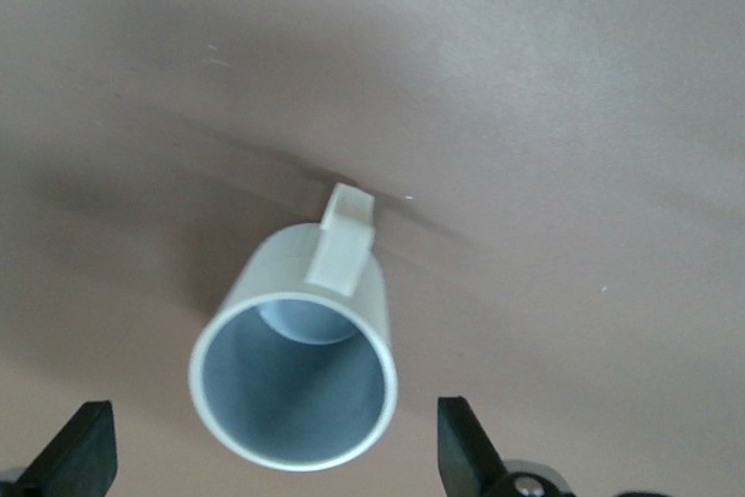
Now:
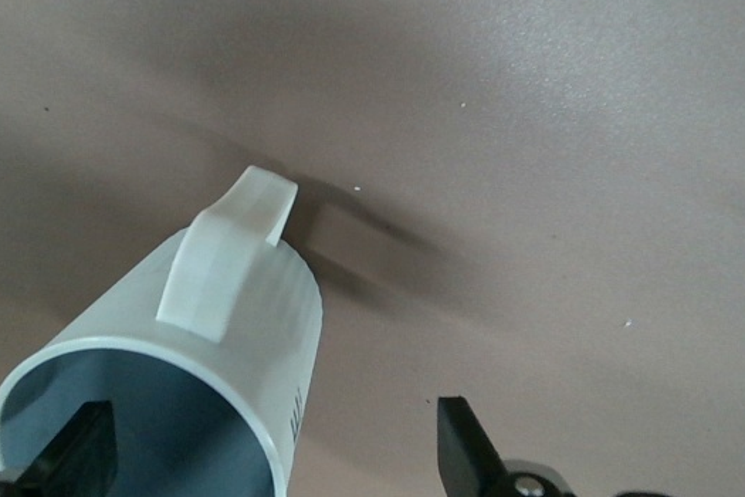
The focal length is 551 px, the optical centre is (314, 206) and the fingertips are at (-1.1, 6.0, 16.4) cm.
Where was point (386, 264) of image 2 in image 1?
[432, 252]
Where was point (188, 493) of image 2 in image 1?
[312, 407]
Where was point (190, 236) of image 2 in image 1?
[328, 230]
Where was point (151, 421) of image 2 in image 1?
[292, 358]
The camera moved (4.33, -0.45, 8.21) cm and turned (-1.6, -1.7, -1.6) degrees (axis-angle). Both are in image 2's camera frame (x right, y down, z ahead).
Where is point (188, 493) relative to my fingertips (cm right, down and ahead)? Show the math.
In image 1: (312, 407)
Lens distortion: small
With the camera's turn undone = (312, 407) rotated by (1.6, 1.7, 1.6) degrees = (323, 390)
Disparity in x = 323 − 188 = 135 px
Pixels from centre = 323 − 314 = 9 px
Depth = (focal length × move right − pixels from centre × move ahead) ÷ disparity = (551 × 4.33 − 9 × 8.21) ÷ 135 = (2385.83 − 73.89) ÷ 135 = 2311.94 ÷ 135 = 17.1 cm
Right of the camera = (x − centre x) × depth ÷ focal length = (188 − 314) × 17.1 ÷ 551 = -3.9 cm
Down from the camera = (y − centre y) × depth ÷ focal length = (493 − 206) × 17.1 ÷ 551 = 8.9 cm
From the fingertips = (right, down, depth) − fingertips = (-3.9, 8.9, 17.1) − (-1.1, 6.0, 16.4) = (-2.8, 2.9, 0.7) cm
Between the fingers? no
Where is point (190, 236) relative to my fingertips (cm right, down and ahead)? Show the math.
In image 1: (328, 230)
Lens distortion: small
With the camera's turn undone = (328, 230) rotated by (1.6, 1.7, 1.6) degrees = (344, 215)
Disparity in x = 344 − 190 = 154 px
Pixels from centre = 344 − 314 = 30 px
Depth = (focal length × move right − pixels from centre × move ahead) ÷ disparity = (551 × 4.33 − 30 × 8.21) ÷ 154 = (2385.83 − 246.3) ÷ 154 = 2139.53 ÷ 154 = 13.9 cm
Right of the camera = (x − centre x) × depth ÷ focal length = (190 − 314) × 13.9 ÷ 551 = -3.1 cm
Down from the camera = (y − centre y) × depth ÷ focal length = (236 − 206) × 13.9 ÷ 551 = 0.8 cm
From the fingertips = (right, down, depth) − fingertips = (-3.1, 0.8, 13.9) − (-1.1, 6.0, 16.4) = (-2.0, -5.2, -2.5) cm
Between the fingers? no
